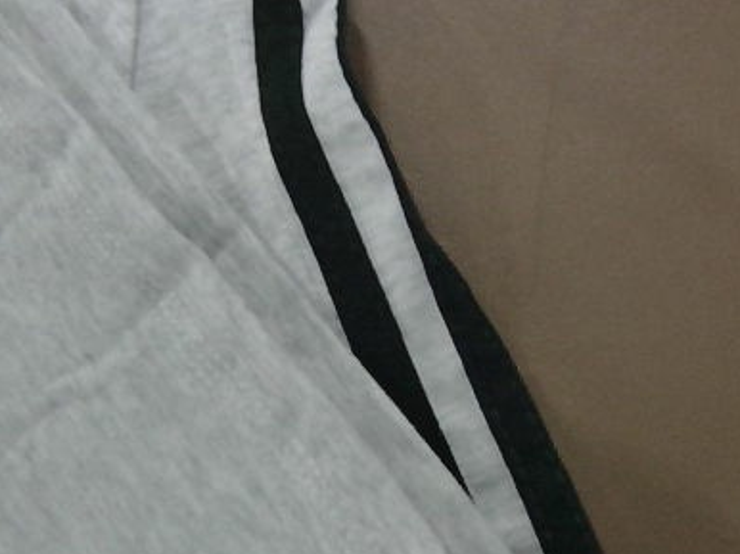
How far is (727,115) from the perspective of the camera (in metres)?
0.180

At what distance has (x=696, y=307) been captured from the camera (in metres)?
0.179

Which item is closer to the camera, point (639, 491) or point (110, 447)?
point (639, 491)

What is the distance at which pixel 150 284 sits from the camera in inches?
7.91

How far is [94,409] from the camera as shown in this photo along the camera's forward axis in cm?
20.1

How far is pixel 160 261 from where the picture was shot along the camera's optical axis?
20.1 centimetres

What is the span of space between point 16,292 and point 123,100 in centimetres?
5.2

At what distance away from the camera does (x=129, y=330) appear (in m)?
0.201

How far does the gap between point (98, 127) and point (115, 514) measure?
89 millimetres

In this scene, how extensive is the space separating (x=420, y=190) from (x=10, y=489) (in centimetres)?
11.7

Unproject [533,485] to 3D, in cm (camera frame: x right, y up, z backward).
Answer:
(3.4, -4.3, -18.1)

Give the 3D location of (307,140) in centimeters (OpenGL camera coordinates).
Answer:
(-1.4, 3.0, -19.5)

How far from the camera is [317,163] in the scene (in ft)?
0.637

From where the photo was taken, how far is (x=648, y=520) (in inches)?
6.99

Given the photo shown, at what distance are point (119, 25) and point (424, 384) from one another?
0.109 m

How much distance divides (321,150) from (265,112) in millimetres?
16

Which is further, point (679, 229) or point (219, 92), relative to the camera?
point (219, 92)

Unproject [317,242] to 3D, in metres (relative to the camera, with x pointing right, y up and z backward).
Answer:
(-0.011, 0.007, -0.193)

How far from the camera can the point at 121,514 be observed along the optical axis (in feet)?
0.650

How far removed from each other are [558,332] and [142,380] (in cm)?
9.3
